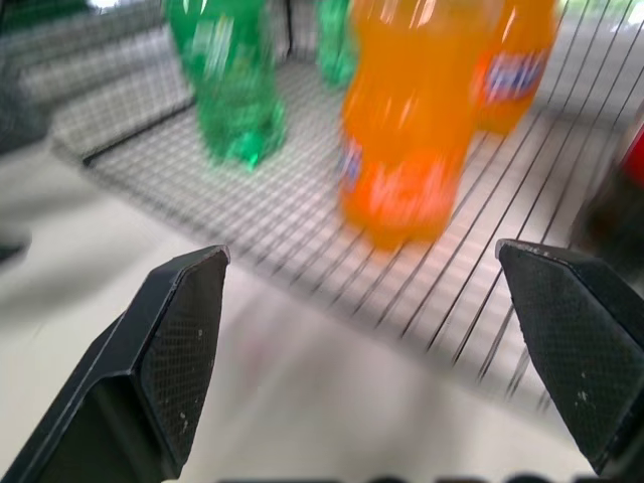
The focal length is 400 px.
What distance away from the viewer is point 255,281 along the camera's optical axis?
215 mm

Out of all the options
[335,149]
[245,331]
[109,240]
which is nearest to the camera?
[245,331]

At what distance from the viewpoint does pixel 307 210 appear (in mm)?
259

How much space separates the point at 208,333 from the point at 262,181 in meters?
0.210

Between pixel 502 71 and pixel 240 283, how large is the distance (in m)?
0.221

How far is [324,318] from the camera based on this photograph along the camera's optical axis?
19.7 cm

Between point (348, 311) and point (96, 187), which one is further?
point (96, 187)

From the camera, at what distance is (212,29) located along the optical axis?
0.730ft

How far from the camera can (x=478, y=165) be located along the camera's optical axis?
28.9 centimetres

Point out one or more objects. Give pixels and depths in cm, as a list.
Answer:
- bottle (408, 132): 17.4 cm

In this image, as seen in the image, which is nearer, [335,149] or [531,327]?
[531,327]

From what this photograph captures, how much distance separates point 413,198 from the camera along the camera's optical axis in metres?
0.202

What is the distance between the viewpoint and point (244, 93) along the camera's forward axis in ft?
0.832

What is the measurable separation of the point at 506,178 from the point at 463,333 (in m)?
0.141

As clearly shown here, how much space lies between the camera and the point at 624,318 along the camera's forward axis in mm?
63

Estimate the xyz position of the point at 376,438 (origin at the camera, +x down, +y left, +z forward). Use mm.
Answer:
(78, -24, 154)

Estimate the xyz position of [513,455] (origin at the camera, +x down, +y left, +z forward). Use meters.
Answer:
(0.081, -0.075, 0.148)

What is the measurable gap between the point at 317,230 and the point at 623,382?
192mm
